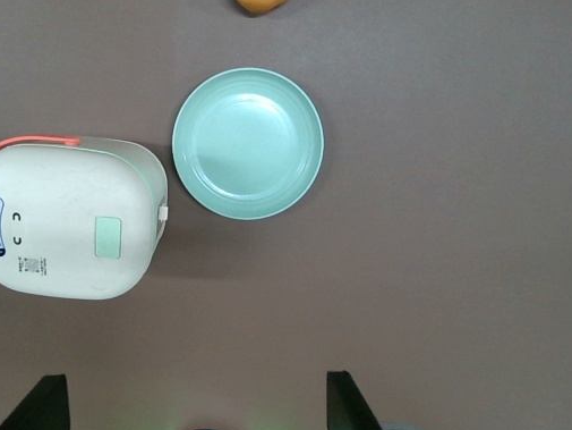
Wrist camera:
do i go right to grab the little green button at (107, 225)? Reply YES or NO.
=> NO
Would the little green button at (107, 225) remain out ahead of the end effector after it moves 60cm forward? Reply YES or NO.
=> NO
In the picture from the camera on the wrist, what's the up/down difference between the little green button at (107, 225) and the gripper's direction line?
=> up by 0.9cm
